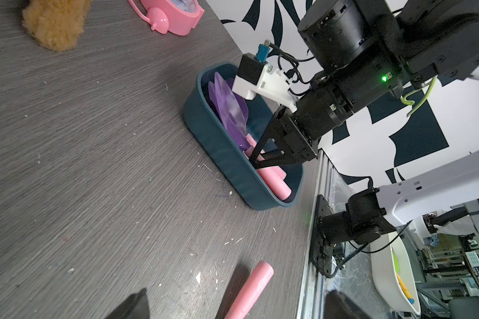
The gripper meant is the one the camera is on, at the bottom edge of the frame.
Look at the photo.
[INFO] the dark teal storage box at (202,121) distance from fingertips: 26 centimeters
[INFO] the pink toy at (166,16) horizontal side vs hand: Left
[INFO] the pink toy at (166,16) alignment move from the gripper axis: 11 centimeters left, then 16 centimeters up
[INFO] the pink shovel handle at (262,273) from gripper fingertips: 21 centimeters
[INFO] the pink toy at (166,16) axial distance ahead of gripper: 39 centimeters
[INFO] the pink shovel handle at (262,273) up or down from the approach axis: Down
